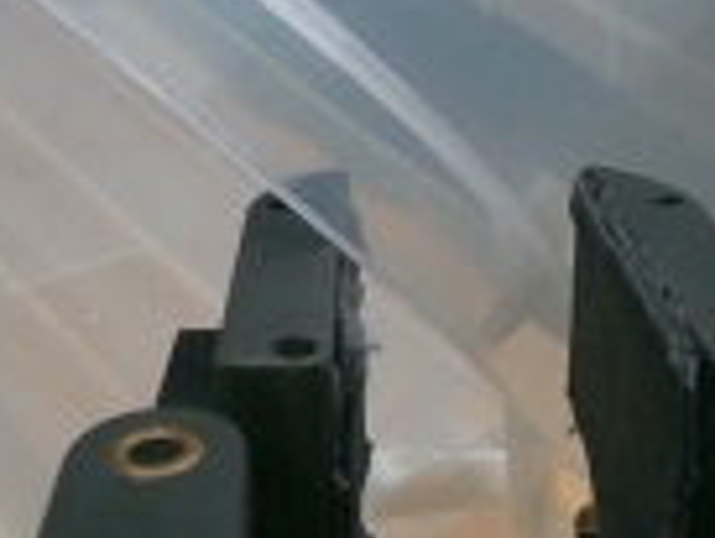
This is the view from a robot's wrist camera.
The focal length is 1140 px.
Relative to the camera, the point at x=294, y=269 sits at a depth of 9 cm.
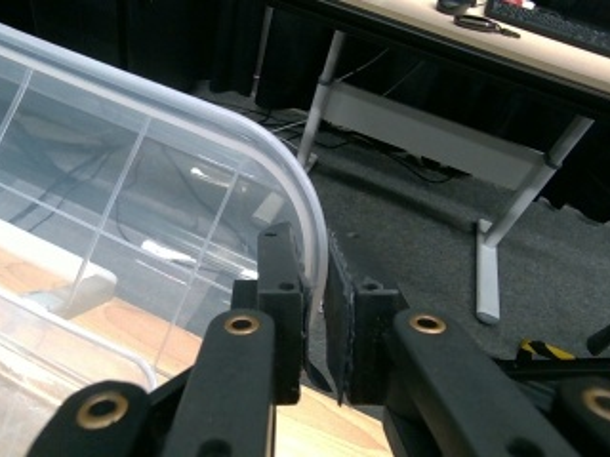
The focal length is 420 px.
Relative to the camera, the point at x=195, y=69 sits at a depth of 183 cm.
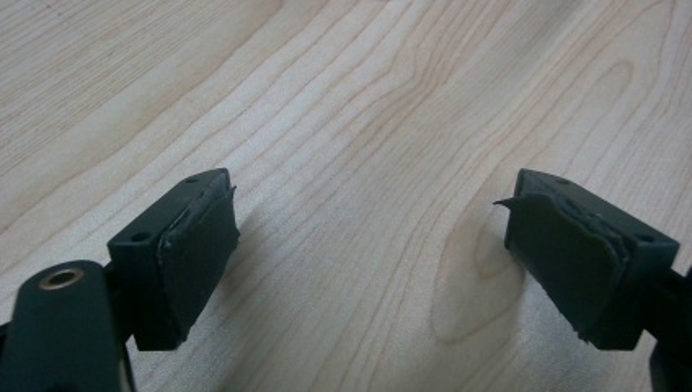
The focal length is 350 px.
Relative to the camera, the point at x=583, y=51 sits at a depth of 13 cm.
